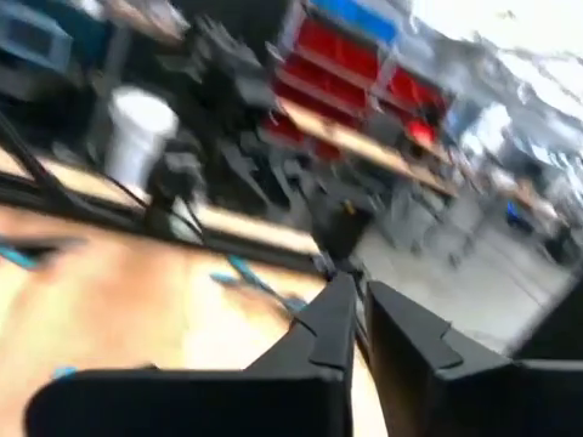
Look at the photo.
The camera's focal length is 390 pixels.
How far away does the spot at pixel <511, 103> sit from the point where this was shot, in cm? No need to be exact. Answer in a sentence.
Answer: The camera is separated from the spot at pixel <511, 103> by 436 centimetres.
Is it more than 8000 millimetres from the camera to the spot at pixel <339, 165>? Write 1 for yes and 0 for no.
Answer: 0
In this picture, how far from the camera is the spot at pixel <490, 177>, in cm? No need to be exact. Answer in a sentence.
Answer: In camera coordinates, the spot at pixel <490, 177> has a depth of 366 centimetres.
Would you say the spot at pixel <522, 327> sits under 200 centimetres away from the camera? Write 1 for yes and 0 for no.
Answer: 0
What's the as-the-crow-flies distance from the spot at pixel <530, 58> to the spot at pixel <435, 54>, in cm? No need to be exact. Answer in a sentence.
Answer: In the real scene, the spot at pixel <530, 58> and the spot at pixel <435, 54> are separated by 114 centimetres, point to point.
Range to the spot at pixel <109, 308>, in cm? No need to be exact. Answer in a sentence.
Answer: The spot at pixel <109, 308> has a depth from the camera of 52 centimetres.
